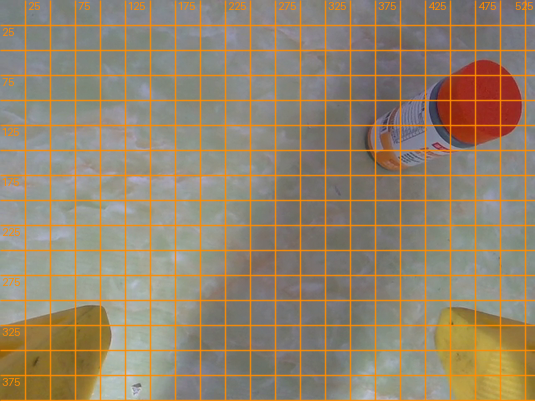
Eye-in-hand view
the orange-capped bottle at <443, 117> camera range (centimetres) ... 21.6
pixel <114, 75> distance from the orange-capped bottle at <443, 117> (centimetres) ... 24.3
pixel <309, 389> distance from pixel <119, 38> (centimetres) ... 32.0
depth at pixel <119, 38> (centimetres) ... 25.9
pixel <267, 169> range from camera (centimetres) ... 27.7
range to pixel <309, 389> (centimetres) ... 26.3
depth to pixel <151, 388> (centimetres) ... 23.4
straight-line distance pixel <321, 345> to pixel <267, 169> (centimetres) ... 15.2
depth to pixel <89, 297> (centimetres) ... 23.1
